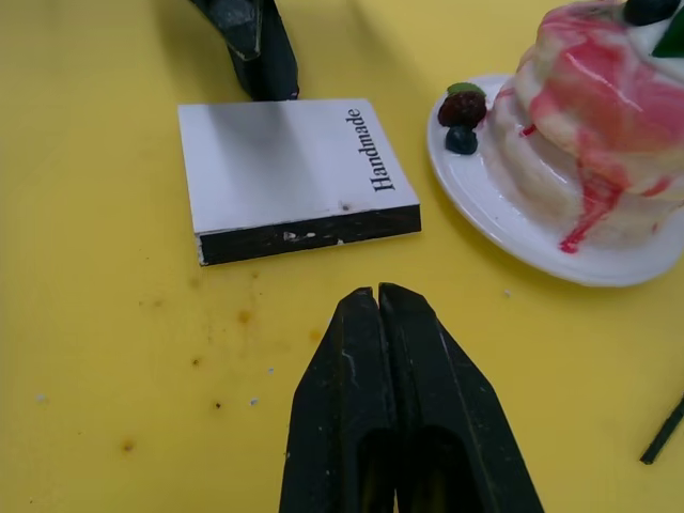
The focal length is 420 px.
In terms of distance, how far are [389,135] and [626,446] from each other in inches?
6.05

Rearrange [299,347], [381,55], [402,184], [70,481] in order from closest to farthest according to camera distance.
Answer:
[70,481] → [299,347] → [402,184] → [381,55]

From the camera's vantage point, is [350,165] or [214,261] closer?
[214,261]

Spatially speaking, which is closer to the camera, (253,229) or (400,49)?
(253,229)

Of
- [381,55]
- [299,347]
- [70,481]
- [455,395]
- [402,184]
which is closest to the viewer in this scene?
[455,395]

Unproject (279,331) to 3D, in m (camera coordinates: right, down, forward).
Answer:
(-0.021, 0.026, 0.137)

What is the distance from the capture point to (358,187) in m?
0.17

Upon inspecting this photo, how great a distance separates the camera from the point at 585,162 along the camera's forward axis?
0.14 m

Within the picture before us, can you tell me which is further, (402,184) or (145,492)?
(402,184)

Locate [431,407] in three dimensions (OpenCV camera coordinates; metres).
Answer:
(0.013, 0.023, 0.062)

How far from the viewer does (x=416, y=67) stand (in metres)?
0.23

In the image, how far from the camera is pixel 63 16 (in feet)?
0.67

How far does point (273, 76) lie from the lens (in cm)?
18.7

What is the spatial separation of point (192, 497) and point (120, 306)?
62 millimetres

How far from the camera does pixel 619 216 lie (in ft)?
0.51

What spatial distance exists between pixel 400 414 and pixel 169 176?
0.14m

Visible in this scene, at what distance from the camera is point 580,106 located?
0.14m

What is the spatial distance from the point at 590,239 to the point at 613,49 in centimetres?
6.8

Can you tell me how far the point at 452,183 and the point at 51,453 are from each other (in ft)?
0.53

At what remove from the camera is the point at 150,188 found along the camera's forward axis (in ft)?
0.52

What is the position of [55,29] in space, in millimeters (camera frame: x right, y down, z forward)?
(-138, -107, 198)

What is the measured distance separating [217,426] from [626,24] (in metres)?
0.18

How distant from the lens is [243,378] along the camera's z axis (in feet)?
0.42
